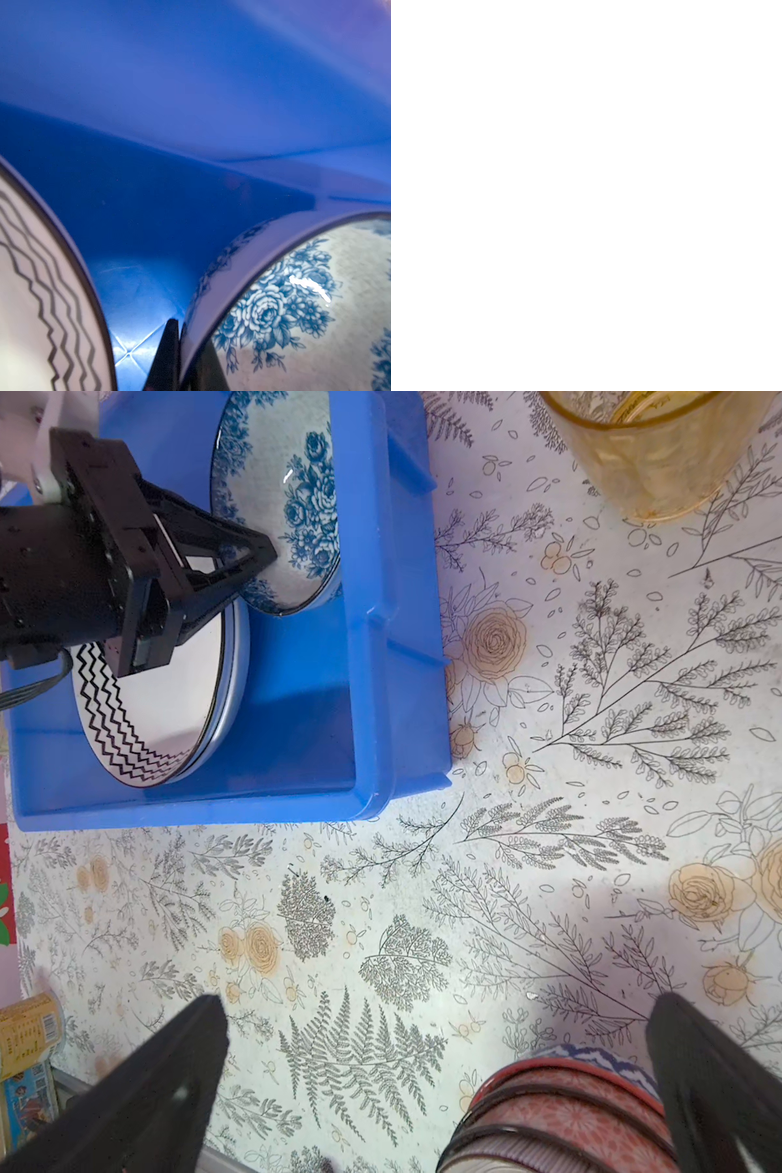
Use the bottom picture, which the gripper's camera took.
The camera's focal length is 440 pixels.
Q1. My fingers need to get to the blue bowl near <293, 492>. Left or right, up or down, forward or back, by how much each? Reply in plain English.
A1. 0.088 m to the left, 0.110 m up and 0.264 m forward, relative to the hand.

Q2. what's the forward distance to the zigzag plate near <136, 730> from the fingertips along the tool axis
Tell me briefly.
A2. 0.293 m in the pointing direction.

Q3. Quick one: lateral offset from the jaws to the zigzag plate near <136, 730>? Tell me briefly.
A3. Just about 0.254 m to the left.

